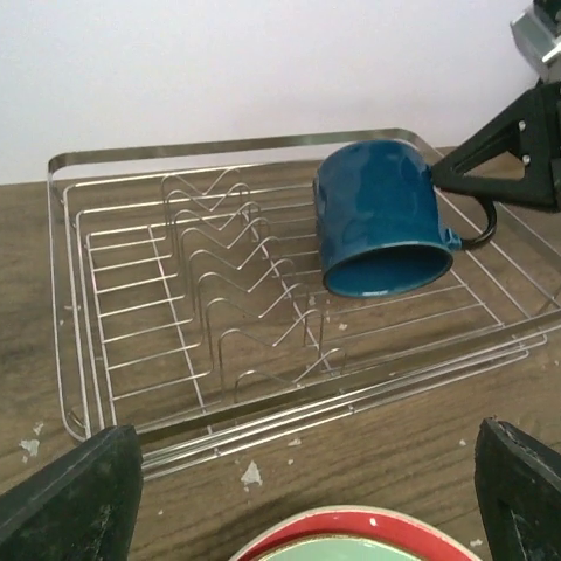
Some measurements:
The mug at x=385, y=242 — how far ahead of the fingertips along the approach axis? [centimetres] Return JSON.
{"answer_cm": 18.7}
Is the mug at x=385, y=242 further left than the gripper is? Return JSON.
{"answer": false}
